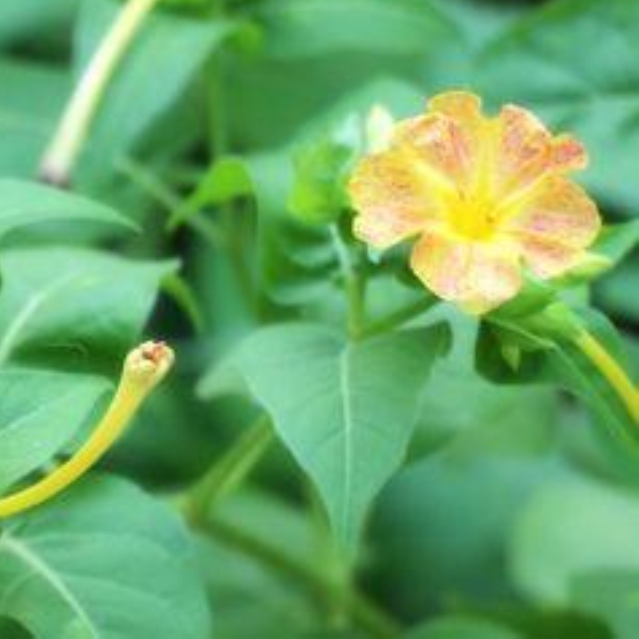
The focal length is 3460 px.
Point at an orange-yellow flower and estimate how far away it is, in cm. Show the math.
Pixel: (476, 200)
Opposite edges: (355, 175), (600, 226)
Size in pixels = √((600 − 355)² + (226 − 175)²) = 250 px
Real size ≈ 3.3 cm
Distance from the camera = focal length × real size / size in pixels = 3460 × 3.3 / 250 = 45.7 cm
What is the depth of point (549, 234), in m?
0.458
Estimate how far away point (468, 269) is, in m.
0.457
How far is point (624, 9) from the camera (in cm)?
58.3
